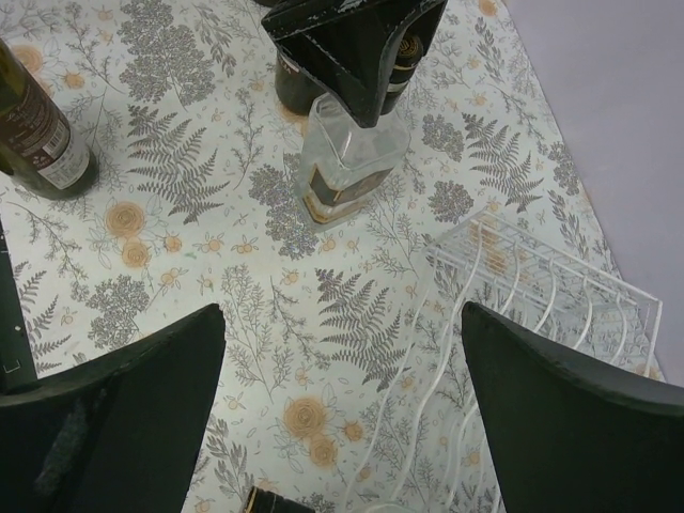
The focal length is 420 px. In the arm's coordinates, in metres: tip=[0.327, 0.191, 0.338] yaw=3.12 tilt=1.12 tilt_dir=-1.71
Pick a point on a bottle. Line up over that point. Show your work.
Bottle: at (347, 159)
Going straight down, the gripper lands at: (277, 348)
Gap right in the image ≈ 0.035 m
Gap up in the image ≈ 0.133 m
Image right, in the arm's axes = (cos(yaw), sin(yaw)) = (cos(3.12), sin(3.12)) = (-1.000, 0.022)
Image up, in the arm's axes = (-sin(yaw), cos(yaw)) = (-0.022, -1.000)
Move = gap right × image right + gap up × image up = 0.035 × (-1.000, 0.022) + 0.133 × (-0.022, -1.000) = (-0.038, -0.132) m
New position = tip + move = (0.327, 0.191) + (-0.038, -0.132) = (0.289, 0.059) m
Length of the move = √((-0.038)² + (-0.132)²) = 0.137 m
Lined up to begin with (within 0.02 m)? 0.137 ≥ 0.02, so no
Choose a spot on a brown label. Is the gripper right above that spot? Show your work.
Brown label: at (331, 197)
Going straight down, the gripper lands at: (277, 348)
Gap right in the image ≈ 0.035 m
Gap up in the image ≈ 0.128 m
Image right, in the arm's axes = (cos(yaw), sin(yaw)) = (cos(3.12), sin(3.12)) = (-1.000, 0.022)
Image up, in the arm's axes = (-sin(yaw), cos(yaw)) = (-0.022, -1.000)
Move = gap right × image right + gap up × image up = 0.035 × (-1.000, 0.022) + 0.128 × (-0.022, -1.000) = (-0.038, -0.127) m
New position = tip + move = (0.327, 0.191) + (-0.038, -0.127) = (0.289, 0.064) m
Length of the move = √((-0.038)² + (-0.127)²) = 0.133 m
Lined up (within 0.02 m)? 0.133 ≥ 0.02, so no
